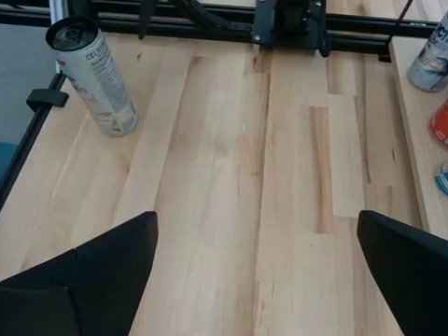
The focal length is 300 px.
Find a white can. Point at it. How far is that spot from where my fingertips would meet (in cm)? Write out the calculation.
Where the fingertips would meet: at (262, 220), depth ~ 10.9 cm
White can: at (74, 35), depth ~ 31.8 cm
Forward = object depth - fingertip depth = 31.8 - 10.9 = 20.9 cm
Right of the fingertips ~ -17.8 cm
Down from the fingertips ~ -16.0 cm
Distance = sqrt(forward**2 + right**2 + down**2) = sqrt(20.9**2 + (-17.8)**2 + (-16.0)**2) = 31.8 cm
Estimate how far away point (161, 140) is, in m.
0.440
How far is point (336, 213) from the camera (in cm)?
39.1
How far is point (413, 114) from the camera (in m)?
0.411
